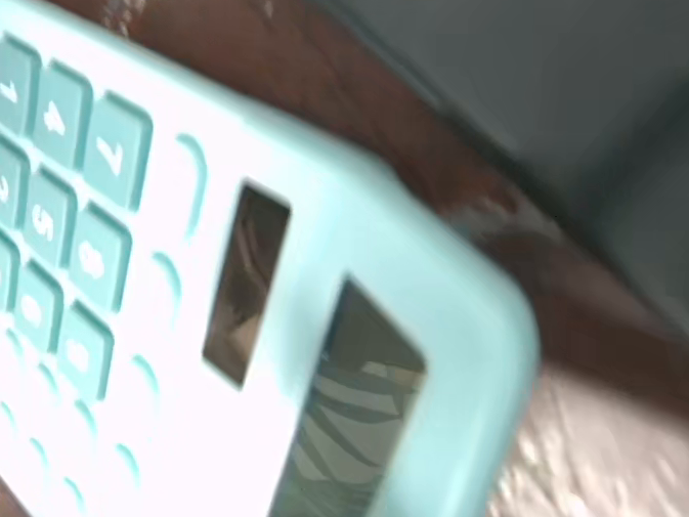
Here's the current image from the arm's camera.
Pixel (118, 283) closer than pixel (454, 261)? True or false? False.
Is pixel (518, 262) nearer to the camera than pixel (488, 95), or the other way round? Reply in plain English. That's pixel (488, 95).
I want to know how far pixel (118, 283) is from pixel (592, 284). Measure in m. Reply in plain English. The distance is about 0.08 meters.
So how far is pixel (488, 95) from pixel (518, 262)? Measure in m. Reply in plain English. Somewhere around 0.04 meters.
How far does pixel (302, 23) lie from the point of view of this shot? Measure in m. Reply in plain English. That's 0.12 meters.
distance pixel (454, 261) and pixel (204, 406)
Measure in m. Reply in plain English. They're about 0.05 meters apart.
